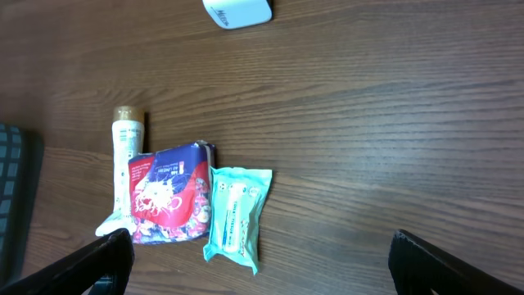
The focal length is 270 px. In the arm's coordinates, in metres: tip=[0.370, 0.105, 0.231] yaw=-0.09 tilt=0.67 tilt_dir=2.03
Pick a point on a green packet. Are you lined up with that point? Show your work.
Green packet: pixel (241, 184)
Spot straight below the gripper: (338, 200)
Error right in the image ≈ -0.119 m
Error up in the image ≈ 0.017 m
Image right, in the arm's axes = (cos(yaw), sin(yaw)) = (cos(-0.09), sin(-0.09)) = (0.996, -0.090)
Image up, in the arm's axes = (-sin(yaw), cos(yaw)) = (0.090, 0.996)
Move = error right × image right + error up × image up = -0.119 × (0.996, -0.090) + 0.017 × (0.090, 0.996) = (-0.117, 0.028) m
Goal = tip + move = (0.370, 0.105) + (-0.117, 0.028) = (0.253, 0.133) m
Length of the move = √((-0.117)² + 0.028²) = 0.120 m
Lined up (within 0.02 m)? 0.120 ≥ 0.02, so no
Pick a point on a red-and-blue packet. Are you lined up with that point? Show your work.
Red-and-blue packet: pixel (169, 172)
Spot straight below the gripper: (338, 200)
Error right in the image ≈ -0.206 m
Error up in the image ≈ 0.034 m
Image right, in the arm's axes = (cos(yaw), sin(yaw)) = (cos(-0.09), sin(-0.09)) = (0.996, -0.090)
Image up, in the arm's axes = (-sin(yaw), cos(yaw)) = (0.090, 0.996)
Move = error right × image right + error up × image up = -0.206 × (0.996, -0.090) + 0.034 × (0.090, 0.996) = (-0.202, 0.052) m
Goal = tip + move = (0.370, 0.105) + (-0.202, 0.052) = (0.168, 0.157) m
Length of the move = √((-0.202)² + 0.052²) = 0.209 m
Lined up (within 0.02 m)? 0.209 ≥ 0.02, so no
